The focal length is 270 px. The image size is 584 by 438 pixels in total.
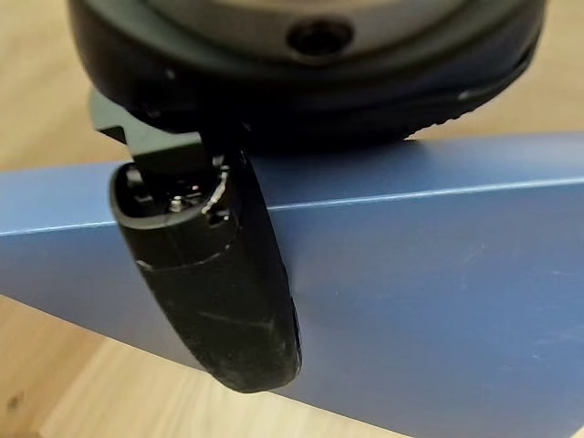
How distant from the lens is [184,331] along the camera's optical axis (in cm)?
7.3

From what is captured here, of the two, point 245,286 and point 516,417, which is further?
point 516,417

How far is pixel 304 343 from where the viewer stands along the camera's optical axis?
4.32 inches

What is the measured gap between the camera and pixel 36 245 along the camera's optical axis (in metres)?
0.096

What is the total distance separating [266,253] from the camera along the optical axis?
6.8cm

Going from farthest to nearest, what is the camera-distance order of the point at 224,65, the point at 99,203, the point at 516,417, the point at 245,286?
the point at 516,417, the point at 99,203, the point at 245,286, the point at 224,65

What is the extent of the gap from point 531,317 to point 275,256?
3.65 inches

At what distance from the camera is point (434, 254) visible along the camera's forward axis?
0.082 metres

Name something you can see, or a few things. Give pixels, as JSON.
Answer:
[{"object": "blue folder", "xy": [429, 275]}]

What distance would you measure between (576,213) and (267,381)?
0.329 feet

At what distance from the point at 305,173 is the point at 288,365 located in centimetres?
5.9

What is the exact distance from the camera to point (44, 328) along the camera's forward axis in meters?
0.168

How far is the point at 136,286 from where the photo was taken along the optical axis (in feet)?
0.348

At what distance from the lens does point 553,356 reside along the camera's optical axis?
0.348 ft

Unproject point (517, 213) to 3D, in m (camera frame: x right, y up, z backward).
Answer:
(0.061, 0.004, -0.074)

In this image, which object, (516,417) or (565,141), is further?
(516,417)

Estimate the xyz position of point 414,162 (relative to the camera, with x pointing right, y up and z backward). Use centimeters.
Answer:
(3.5, 1.8, -7.7)

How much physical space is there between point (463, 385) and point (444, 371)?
0.048ft
